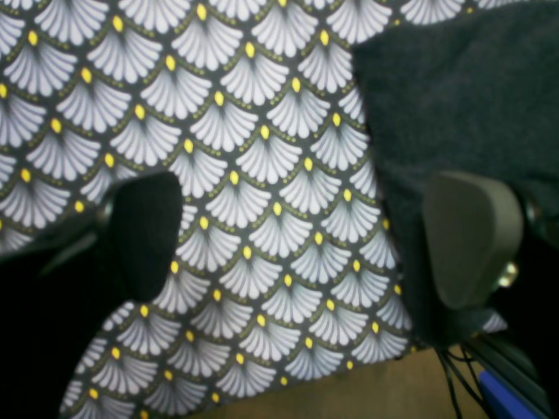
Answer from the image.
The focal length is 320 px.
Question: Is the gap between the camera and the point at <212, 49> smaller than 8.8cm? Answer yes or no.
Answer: No

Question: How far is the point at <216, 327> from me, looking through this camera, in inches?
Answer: 6.8in

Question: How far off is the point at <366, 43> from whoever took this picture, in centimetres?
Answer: 15.4cm

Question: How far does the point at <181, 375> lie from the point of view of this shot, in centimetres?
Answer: 17.6cm

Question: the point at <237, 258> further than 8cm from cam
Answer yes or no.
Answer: Yes

